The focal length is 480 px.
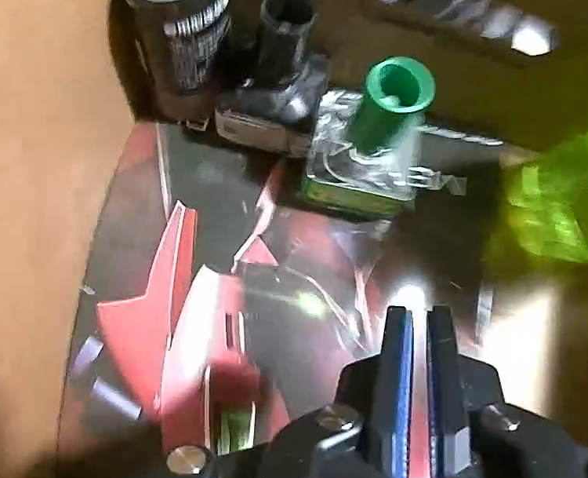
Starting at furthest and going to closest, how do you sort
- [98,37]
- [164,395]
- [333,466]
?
[164,395], [98,37], [333,466]

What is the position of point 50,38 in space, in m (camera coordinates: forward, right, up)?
(0.126, -0.078, 0.056)

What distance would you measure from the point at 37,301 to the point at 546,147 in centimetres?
25.0

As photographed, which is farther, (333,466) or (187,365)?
(187,365)

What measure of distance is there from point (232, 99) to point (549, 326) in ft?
0.620

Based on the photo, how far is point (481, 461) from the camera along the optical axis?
0.239 feet

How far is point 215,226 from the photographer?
0.215m

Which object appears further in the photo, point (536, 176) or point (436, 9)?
point (536, 176)

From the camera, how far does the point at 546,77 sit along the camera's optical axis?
18.1 centimetres

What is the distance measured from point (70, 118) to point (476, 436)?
15.8 cm

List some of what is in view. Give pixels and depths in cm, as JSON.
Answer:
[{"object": "small bottle", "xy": [361, 160], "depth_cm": 19.7}, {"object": "glossy printed sheet", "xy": [189, 270], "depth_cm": 21.0}]

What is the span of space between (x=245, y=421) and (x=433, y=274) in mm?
109

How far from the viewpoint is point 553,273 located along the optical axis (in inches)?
8.93

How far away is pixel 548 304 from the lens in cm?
22.3

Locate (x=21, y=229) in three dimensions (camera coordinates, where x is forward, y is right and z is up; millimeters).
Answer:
(142, -92, 1)

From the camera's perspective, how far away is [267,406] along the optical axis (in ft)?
0.658

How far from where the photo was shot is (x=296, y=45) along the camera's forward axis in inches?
6.66

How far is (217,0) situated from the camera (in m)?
0.158
